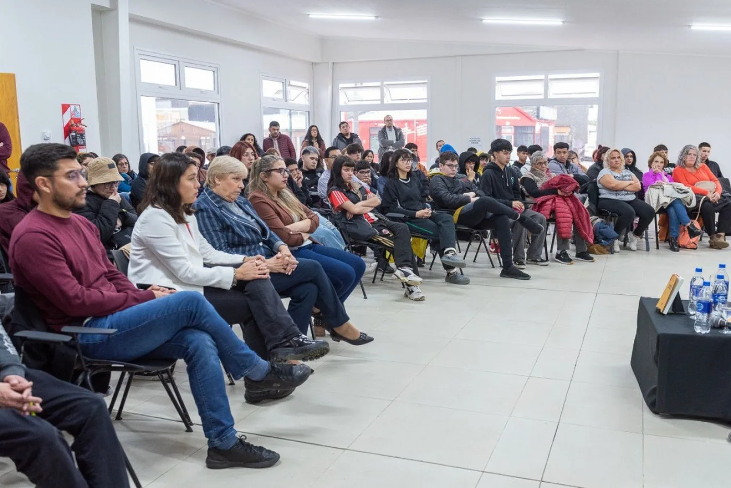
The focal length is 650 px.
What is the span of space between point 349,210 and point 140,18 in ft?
16.4

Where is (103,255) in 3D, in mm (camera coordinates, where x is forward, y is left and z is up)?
(2414, 970, -42)

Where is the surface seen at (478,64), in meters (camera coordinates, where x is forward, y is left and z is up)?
(12.30, -2.12, 3.38)

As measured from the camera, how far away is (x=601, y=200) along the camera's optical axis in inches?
279

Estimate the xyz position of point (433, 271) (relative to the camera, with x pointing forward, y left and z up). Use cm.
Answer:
(603, -63, -26)

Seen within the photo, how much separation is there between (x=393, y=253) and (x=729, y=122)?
28.4 feet

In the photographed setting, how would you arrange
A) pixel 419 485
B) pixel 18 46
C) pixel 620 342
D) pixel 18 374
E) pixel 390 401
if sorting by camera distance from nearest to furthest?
pixel 18 374 → pixel 419 485 → pixel 390 401 → pixel 620 342 → pixel 18 46

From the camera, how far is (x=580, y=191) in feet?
25.0

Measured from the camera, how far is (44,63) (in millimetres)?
6488

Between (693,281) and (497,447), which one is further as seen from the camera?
(693,281)

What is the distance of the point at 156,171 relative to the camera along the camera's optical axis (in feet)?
9.02

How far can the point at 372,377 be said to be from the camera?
10.8ft

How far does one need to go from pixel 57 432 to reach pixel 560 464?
5.47 ft

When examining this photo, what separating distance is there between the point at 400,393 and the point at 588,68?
33.2 feet

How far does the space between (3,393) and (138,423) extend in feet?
3.63

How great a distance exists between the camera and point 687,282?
5523 mm

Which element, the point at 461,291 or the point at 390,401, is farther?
the point at 461,291

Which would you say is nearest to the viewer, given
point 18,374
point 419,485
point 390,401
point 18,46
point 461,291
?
point 18,374

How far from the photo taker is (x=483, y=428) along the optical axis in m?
2.67

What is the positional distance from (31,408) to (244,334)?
1.34 m

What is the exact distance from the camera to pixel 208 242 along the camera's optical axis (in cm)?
313

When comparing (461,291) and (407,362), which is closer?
(407,362)

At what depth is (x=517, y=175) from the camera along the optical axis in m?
7.24
